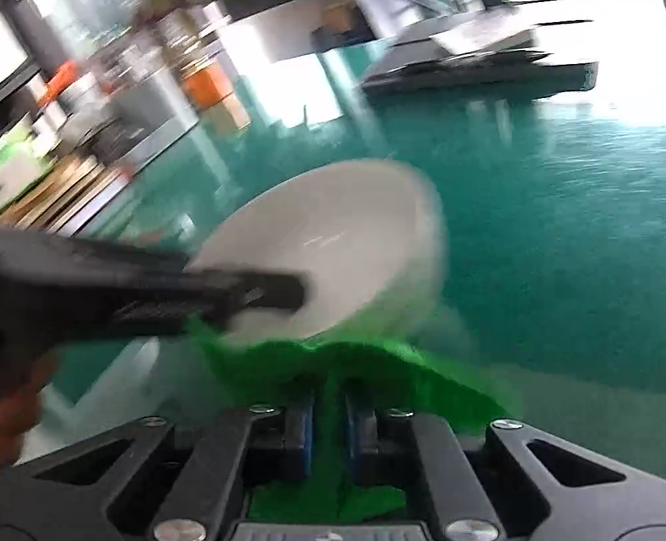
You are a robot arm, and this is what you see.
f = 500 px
- What's the camera's distance to the surface at (255, 277)? No need to be exact.
- 197 mm
- What's the camera's distance to the surface at (103, 173)? No need to be exact.
- 544 mm
- What's the camera's distance to the surface at (77, 48)? No need to be exact.
- 1067 mm
- What's the camera's distance to the surface at (19, 324)? No need to be exact.
- 128 mm
- What's the camera's distance to the surface at (319, 290)? No need to be exact.
- 218 mm
- What's the camera's distance to the surface at (468, 50)? No need to be exact.
- 381 mm
- Let me know the depth of the surface at (118, 268). No need to be exact.
- 153 mm
